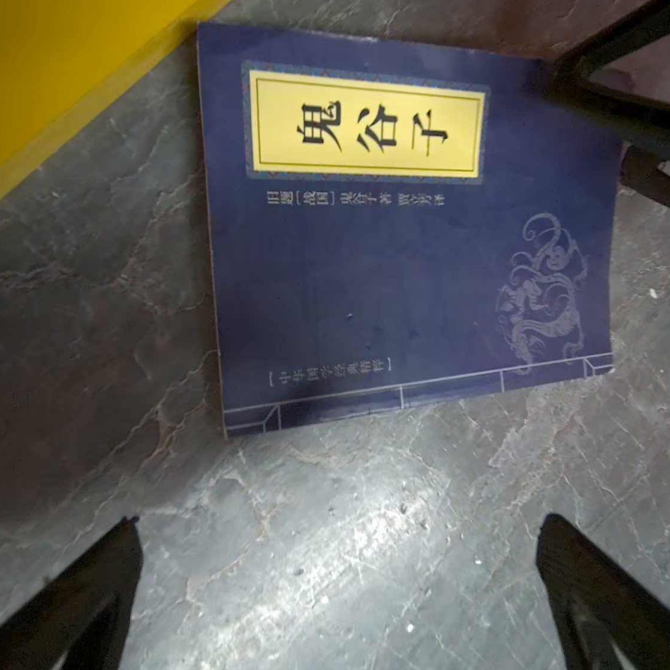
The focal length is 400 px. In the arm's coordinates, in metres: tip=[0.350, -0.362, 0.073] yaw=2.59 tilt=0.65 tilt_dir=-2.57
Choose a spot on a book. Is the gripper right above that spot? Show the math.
Book: pixel (410, 196)
Where the gripper would land: (285, 474)
Offset right in the image ≈ 0.045 m
Offset up in the image ≈ 0.100 m
Image right, in the arm's axes = (cos(yaw), sin(yaw)) = (cos(2.59), sin(2.59)) = (-0.852, 0.524)
Image up, in the arm's axes = (-sin(yaw), cos(yaw)) = (-0.524, -0.852)
Move = offset right × image right + offset up × image up = 0.045 × (-0.852, 0.524) + 0.100 × (-0.524, -0.852) = (-0.091, -0.062) m
Goal = tip + move = (0.350, -0.362) + (-0.091, -0.062) = (0.259, -0.424) m
Length of the move = √((-0.091)² + (-0.062)²) = 0.110 m
Lined up (within 0.02 m)? 0.110 ≥ 0.02, so no
